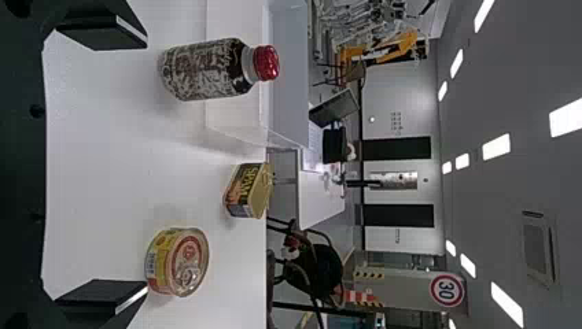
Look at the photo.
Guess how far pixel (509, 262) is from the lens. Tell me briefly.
From the viewpoint of this photo, pixel (509, 262) is 426.2 cm away.
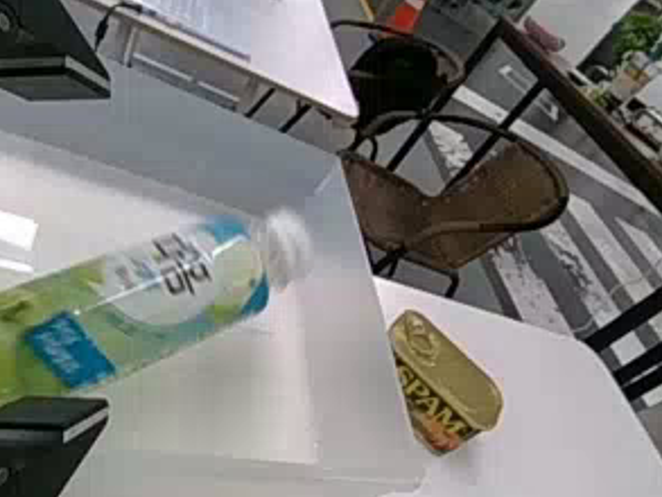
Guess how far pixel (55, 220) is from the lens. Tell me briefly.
From the viewpoint of this photo, pixel (55, 220) is 32.1 cm away.
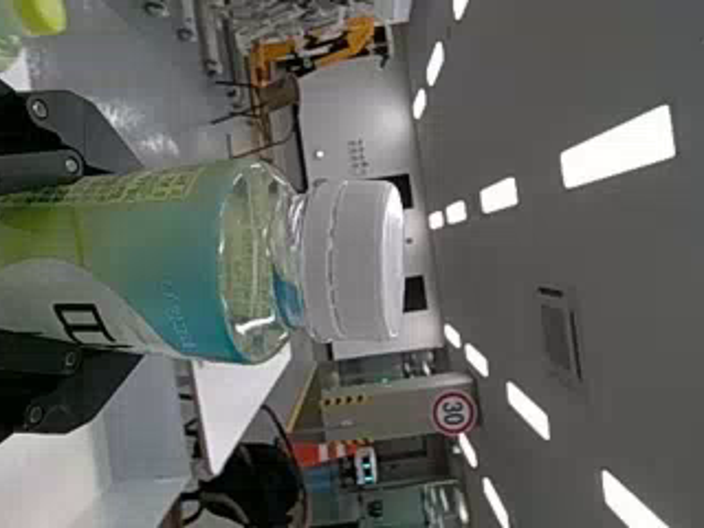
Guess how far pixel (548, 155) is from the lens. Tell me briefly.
From the viewpoint of this photo, pixel (548, 155) is 383.3 cm away.
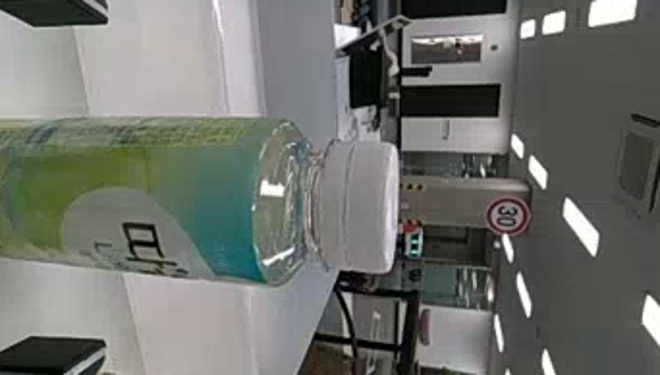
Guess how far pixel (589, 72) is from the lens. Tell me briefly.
From the viewpoint of this photo, pixel (589, 72) is 492.8 cm away.
